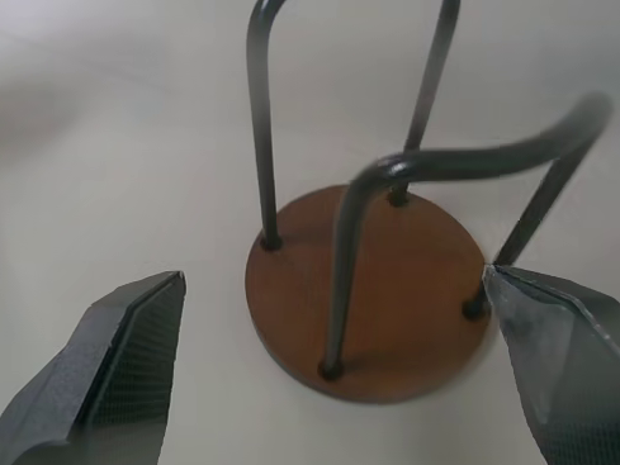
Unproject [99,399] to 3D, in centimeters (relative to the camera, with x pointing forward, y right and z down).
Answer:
(6.1, -2.6, 2.1)

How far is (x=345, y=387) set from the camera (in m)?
0.188

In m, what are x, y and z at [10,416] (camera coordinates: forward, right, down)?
(0.059, -0.037, 0.023)

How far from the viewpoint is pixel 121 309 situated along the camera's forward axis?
0.243 ft

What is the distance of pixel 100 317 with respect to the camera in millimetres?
73

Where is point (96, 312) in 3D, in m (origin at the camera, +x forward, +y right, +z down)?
(0.074, -0.032, 0.012)

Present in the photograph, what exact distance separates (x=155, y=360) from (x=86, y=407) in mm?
21

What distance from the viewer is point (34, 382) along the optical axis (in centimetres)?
6.3

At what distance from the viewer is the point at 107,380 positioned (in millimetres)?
63

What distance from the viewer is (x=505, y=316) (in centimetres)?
9.5

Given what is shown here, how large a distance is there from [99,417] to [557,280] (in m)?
0.075

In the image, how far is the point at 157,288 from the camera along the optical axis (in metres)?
0.087

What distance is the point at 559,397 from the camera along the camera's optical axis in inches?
3.09

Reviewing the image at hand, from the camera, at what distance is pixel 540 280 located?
0.088 metres
